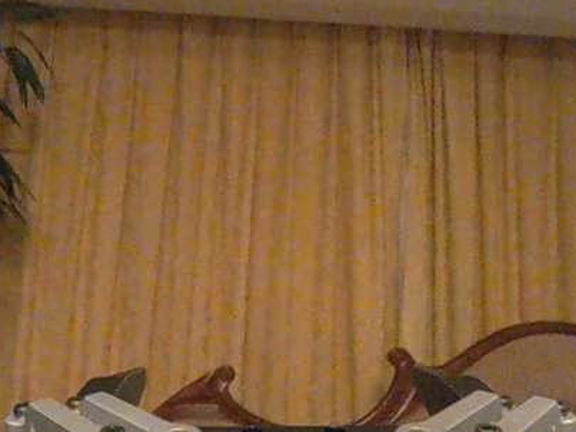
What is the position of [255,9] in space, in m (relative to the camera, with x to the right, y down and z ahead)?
(-0.141, -0.859, 2.386)

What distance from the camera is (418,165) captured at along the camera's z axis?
2.471 metres

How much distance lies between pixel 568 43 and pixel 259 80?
142.6cm

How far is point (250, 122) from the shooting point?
7.979 feet

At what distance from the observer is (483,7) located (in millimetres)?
2335

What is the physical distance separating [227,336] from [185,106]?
991mm

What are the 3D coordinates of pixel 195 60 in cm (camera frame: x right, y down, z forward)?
(-40.6, -67.1, 245.8)

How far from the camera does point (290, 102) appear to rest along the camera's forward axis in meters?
2.468

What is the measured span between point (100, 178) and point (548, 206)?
6.308ft

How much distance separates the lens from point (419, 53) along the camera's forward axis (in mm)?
2575

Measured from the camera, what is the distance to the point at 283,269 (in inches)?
92.12

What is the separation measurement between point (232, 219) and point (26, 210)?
85.2cm

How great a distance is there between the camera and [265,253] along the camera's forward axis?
2341 mm

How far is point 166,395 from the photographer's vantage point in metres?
2.219

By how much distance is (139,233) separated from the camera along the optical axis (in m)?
2.304

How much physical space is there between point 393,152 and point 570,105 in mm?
851

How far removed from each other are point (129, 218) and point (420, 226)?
1.223m

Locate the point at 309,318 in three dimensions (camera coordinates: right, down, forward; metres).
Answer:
(0.086, 0.424, 2.323)
